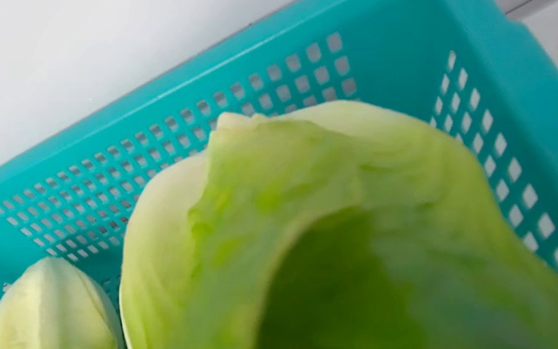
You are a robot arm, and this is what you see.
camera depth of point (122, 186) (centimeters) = 26.9
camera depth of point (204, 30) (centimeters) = 26.0
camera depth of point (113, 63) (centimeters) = 25.3
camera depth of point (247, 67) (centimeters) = 22.8
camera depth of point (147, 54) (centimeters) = 25.8
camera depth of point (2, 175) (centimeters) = 25.2
